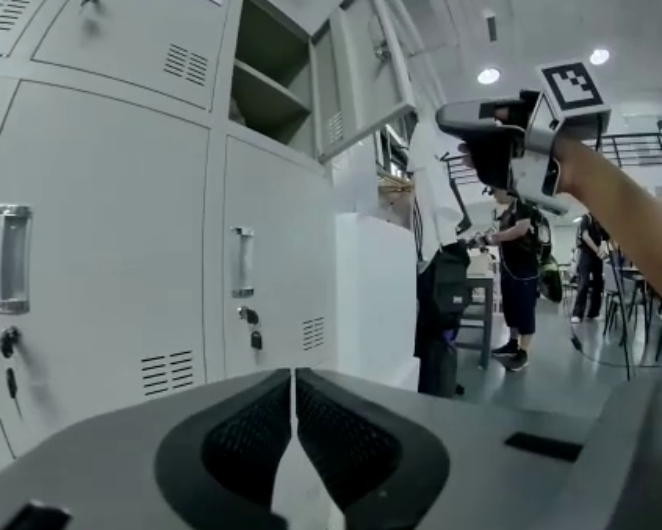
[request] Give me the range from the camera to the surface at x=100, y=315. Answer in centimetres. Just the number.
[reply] 18.1
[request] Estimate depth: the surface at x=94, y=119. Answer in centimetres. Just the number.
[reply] 16.1
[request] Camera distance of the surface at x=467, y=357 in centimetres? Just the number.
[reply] 208.5
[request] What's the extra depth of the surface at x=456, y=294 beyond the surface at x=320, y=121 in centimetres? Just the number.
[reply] 71.8
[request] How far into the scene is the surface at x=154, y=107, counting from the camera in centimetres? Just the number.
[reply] 21.9
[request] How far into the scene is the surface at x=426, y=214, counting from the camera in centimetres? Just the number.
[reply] 122.5
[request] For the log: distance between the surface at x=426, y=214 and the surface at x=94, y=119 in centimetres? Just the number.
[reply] 131.8
